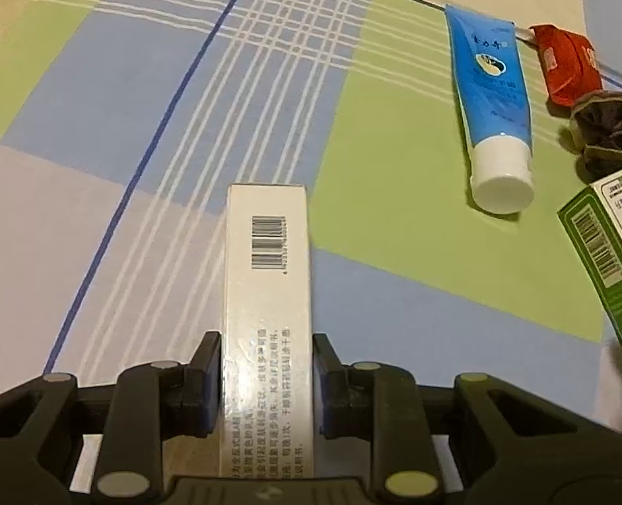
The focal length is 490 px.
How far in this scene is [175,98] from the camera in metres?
0.215

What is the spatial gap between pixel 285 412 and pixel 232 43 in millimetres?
184

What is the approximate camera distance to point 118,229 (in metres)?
0.190

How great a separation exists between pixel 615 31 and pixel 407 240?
0.247 metres

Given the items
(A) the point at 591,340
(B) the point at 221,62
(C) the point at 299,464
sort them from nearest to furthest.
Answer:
(C) the point at 299,464 < (A) the point at 591,340 < (B) the point at 221,62

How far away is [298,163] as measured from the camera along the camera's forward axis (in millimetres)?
210

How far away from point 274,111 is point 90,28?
115 millimetres

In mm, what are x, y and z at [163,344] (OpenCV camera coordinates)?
(-55, 35, 176)

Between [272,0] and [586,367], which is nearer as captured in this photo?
[586,367]

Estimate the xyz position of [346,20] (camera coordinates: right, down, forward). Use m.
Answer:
(0.021, -0.125, 0.245)

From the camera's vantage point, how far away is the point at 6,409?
0.077 meters

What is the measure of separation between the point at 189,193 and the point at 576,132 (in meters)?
0.194

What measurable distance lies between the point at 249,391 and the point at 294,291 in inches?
1.26

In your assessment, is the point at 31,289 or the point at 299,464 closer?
the point at 299,464

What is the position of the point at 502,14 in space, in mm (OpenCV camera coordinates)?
(122, -145, 264)

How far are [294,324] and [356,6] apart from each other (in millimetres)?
195

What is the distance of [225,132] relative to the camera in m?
0.212

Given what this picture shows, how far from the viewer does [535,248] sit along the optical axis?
0.210 m

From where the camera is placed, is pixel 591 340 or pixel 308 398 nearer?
pixel 308 398

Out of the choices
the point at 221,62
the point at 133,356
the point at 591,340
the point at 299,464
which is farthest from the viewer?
the point at 221,62

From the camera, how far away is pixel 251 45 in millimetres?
232

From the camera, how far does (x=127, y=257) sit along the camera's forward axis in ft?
0.611

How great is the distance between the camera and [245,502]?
0.059 m
